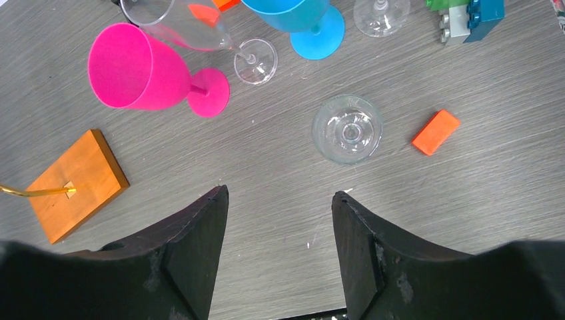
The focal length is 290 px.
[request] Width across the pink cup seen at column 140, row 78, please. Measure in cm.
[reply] Probably around 7 cm.
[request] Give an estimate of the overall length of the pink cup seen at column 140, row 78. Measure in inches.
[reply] That's around 7 in.
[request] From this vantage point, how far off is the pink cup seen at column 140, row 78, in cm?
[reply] Depth: 33 cm.
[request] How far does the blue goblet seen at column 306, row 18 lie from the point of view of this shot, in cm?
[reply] I'd say 26 cm.
